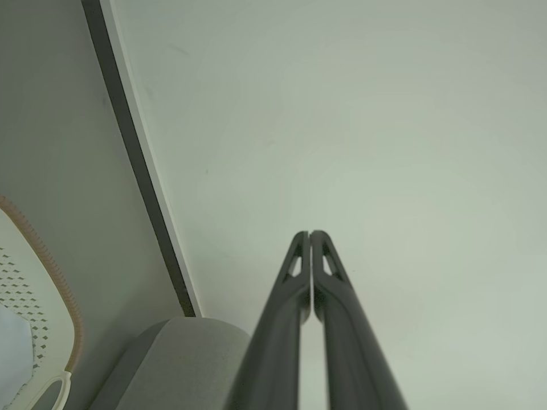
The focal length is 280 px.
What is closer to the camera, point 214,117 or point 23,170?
point 23,170

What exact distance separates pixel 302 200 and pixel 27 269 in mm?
556

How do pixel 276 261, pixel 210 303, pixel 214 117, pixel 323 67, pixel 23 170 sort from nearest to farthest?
pixel 23 170 < pixel 323 67 < pixel 214 117 < pixel 276 261 < pixel 210 303

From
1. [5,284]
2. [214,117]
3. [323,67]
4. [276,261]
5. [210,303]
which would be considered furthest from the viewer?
[210,303]

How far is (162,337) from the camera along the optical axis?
702 millimetres

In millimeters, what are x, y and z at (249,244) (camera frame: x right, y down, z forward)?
(-70, 120, 846)

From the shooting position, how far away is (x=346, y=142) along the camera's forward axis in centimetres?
66.7

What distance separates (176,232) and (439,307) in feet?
2.877

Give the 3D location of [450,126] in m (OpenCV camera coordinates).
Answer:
(0.415, -0.185, 0.612)

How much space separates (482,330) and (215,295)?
3.104 ft

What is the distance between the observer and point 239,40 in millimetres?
608

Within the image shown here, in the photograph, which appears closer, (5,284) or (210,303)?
(5,284)

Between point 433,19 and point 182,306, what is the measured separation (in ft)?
3.558

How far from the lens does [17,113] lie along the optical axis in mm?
496

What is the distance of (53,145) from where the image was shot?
0.564 m

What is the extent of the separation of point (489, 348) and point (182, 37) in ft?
4.463

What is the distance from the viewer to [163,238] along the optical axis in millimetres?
874

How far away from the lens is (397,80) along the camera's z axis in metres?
0.590

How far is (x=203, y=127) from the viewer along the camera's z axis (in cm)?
70.6

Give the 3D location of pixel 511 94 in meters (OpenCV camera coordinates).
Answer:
(0.531, -0.250, 0.559)

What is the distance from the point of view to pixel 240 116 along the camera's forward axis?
2.228ft

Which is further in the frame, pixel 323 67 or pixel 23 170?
pixel 323 67

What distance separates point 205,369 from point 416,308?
0.680 m
